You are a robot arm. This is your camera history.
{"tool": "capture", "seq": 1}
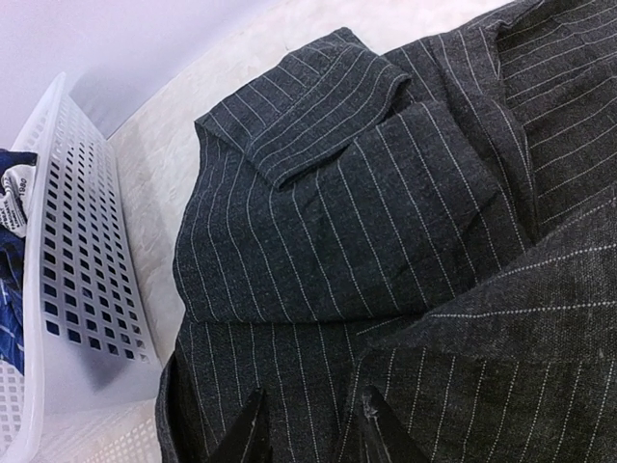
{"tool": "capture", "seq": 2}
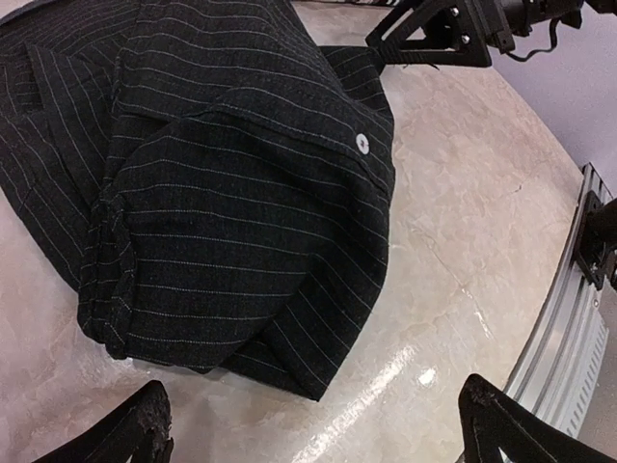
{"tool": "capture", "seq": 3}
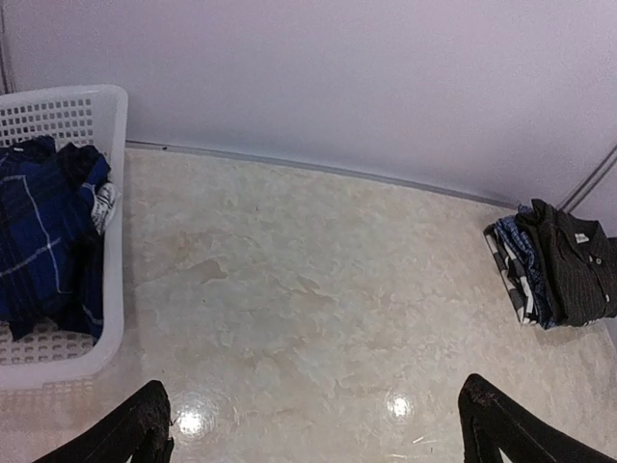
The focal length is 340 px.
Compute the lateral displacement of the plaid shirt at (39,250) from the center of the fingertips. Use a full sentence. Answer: Taken left-right from the claw, the plaid shirt at (39,250) is located 22.9 centimetres left.
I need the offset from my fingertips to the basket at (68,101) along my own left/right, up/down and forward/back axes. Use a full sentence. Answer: The fingertips will meet the basket at (68,101) after a gripper-frame move of 29.8 centimetres left, 8.9 centimetres up and 30.3 centimetres forward.
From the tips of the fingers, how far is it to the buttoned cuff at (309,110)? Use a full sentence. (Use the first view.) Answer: From the end effector fingertips to the buttoned cuff at (309,110) it is 14.6 centimetres.
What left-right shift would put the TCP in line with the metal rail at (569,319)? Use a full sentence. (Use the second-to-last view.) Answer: The left-right offset of the metal rail at (569,319) with respect to the end effector is 28.1 centimetres right.
